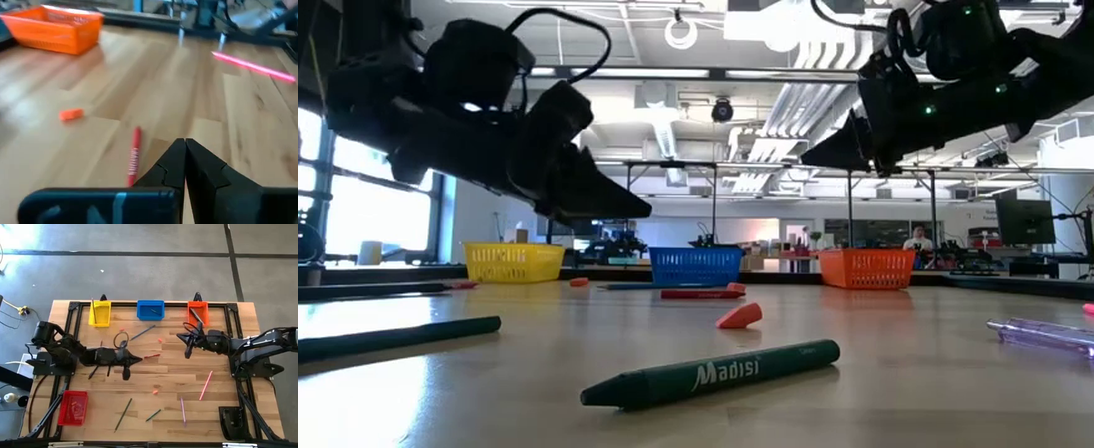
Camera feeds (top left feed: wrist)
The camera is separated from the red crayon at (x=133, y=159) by 20.5 cm.
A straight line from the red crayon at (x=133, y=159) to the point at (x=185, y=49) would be 32.2 cm long.
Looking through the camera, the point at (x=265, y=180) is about 18.3 cm away.
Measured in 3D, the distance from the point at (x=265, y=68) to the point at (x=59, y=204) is 44.3 cm.
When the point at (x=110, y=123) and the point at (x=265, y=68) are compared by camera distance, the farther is the point at (x=265, y=68).
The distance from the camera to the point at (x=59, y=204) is 3.5 cm.
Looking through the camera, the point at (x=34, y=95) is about 29.4 cm away.
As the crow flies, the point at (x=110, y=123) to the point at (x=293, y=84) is 32.3 cm.
